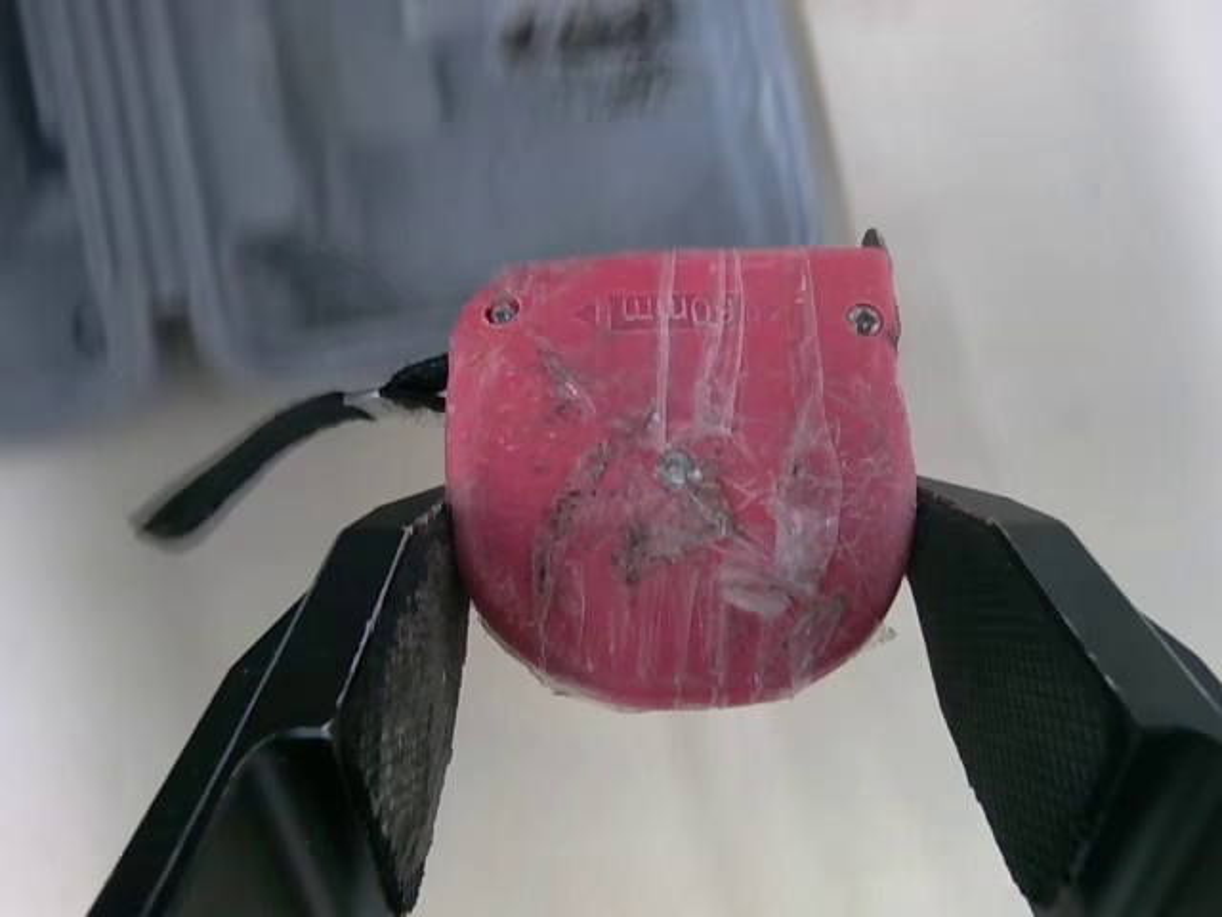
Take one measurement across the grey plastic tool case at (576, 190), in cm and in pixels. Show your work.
True size ≈ 12.4 cm
Edge pixels: (174, 190), (820, 190)
Size in pixels = 820 - 174 = 646 px
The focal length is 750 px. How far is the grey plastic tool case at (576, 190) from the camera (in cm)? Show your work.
Depth = focal length * true size / size in pixels = 750 * 12.4 / 646 = 14.4 cm
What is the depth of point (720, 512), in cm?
8.5
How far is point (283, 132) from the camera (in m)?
0.14
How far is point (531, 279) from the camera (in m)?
0.09
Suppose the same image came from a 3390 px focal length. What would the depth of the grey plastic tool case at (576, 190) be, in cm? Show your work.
Depth = focal length * true size / size in pixels = 3390 * 12.4 / 646 = 65.1 cm
